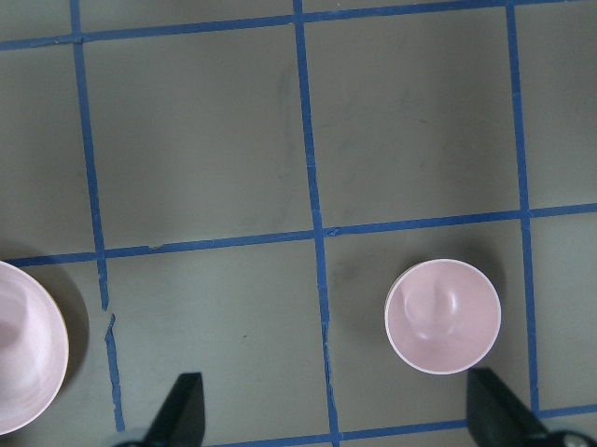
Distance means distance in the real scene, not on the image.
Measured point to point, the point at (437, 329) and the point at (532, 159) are 22cm apart.
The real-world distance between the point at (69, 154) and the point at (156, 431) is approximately 44cm.
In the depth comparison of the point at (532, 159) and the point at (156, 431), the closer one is the point at (156, 431).
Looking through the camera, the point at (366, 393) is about 50cm away.
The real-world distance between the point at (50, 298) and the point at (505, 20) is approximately 58cm.
